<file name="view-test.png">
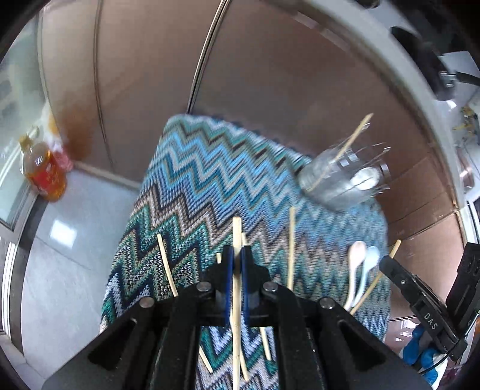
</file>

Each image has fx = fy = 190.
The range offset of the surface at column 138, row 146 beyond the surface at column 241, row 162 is 0.131 m.
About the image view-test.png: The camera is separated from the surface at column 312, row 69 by 0.227 m.
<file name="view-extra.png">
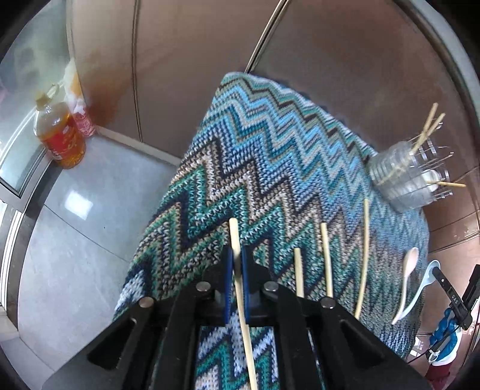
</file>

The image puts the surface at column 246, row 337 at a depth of 0.116 m.
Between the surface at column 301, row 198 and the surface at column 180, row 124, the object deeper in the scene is the surface at column 180, row 124.
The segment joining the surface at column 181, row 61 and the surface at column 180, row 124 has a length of 0.186 m.
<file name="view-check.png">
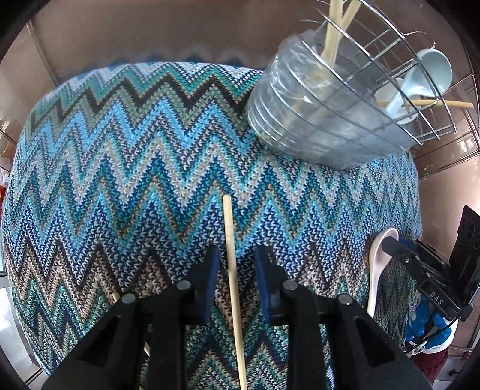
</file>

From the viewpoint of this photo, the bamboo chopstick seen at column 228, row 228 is 0.124 m away.
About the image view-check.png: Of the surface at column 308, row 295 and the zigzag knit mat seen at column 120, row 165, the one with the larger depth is the zigzag knit mat seen at column 120, row 165.
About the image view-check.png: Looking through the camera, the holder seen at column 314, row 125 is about 0.108 m away.
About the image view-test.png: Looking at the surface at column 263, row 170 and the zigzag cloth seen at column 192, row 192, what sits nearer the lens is the zigzag cloth seen at column 192, row 192.
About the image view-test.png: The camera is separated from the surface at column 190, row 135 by 0.302 m.
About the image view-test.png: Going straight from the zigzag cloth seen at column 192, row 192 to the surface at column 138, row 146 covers 0.323 m.
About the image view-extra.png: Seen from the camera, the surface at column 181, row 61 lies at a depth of 0.266 m.
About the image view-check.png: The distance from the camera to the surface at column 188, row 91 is 0.136 m.
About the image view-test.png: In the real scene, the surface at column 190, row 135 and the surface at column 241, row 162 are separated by 0.103 m, point to point.
